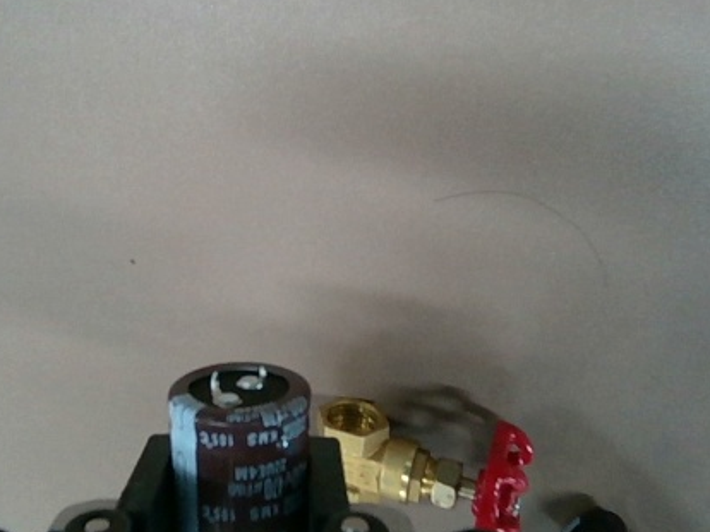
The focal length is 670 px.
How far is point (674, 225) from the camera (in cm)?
21.7
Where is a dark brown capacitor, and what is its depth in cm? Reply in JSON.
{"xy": [244, 486], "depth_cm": 13.1}
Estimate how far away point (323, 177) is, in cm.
22.8
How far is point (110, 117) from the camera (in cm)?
23.3
